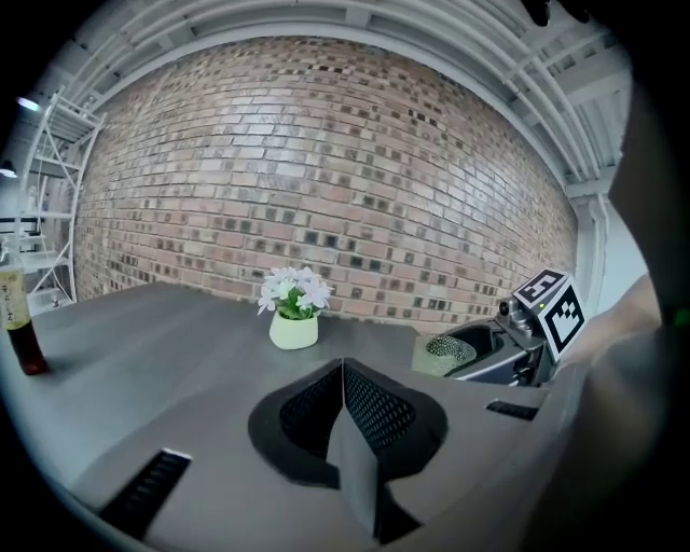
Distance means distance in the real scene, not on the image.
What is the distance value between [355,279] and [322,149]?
1.758 feet

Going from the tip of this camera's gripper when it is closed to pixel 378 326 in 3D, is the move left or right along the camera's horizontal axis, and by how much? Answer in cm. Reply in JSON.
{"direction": "right", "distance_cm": 13.3}

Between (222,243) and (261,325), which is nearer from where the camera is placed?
(261,325)

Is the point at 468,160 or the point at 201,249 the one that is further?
the point at 468,160

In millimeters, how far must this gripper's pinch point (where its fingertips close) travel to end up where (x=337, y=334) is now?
421

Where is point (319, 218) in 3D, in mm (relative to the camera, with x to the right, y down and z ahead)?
(-92, -211, 581)

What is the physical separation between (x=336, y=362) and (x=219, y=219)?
2.301 ft

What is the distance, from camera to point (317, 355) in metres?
0.374

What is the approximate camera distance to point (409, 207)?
0.620 meters

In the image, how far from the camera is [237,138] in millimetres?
482

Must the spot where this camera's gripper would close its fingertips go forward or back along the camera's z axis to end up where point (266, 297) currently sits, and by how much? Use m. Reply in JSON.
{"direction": "forward", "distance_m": 0.242}

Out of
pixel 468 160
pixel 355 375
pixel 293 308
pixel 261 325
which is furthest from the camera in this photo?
pixel 468 160

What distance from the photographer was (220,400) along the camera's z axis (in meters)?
0.176

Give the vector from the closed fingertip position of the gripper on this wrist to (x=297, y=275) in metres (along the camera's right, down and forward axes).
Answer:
(-0.122, -0.052, 0.274)

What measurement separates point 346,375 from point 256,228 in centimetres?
61.6

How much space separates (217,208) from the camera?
0.518 meters

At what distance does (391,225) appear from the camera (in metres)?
0.621

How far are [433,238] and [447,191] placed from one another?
0.811ft

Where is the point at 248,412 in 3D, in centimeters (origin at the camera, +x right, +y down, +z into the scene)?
(-14.2, 20.4, 17.7)

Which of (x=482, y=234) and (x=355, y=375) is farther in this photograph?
(x=482, y=234)

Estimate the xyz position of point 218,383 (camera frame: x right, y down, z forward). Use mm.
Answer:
(-215, 186, 205)

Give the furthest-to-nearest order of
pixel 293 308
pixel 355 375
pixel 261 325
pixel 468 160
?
pixel 468 160 → pixel 261 325 → pixel 293 308 → pixel 355 375

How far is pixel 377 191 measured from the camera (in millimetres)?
595

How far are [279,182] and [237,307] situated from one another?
486 millimetres

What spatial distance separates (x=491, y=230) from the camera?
0.694 metres

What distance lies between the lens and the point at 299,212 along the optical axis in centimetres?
56.8

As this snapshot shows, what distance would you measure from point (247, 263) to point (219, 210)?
245 millimetres
